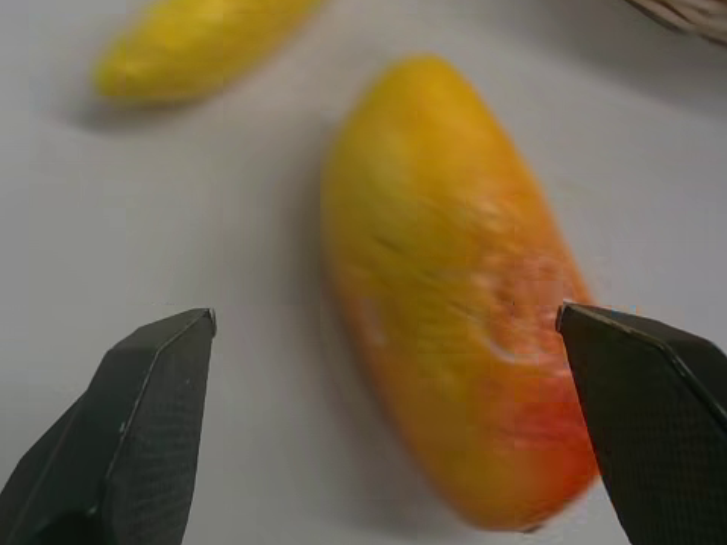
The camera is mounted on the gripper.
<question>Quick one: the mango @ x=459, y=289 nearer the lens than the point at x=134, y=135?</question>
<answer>yes</answer>
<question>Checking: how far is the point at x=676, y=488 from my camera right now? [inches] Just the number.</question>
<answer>2.8</answer>
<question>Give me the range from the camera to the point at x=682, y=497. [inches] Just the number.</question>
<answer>2.8</answer>
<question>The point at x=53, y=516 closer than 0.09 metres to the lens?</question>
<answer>yes</answer>
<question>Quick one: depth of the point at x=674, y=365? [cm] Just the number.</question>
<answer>7.3</answer>
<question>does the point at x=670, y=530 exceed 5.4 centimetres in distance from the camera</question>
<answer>yes</answer>
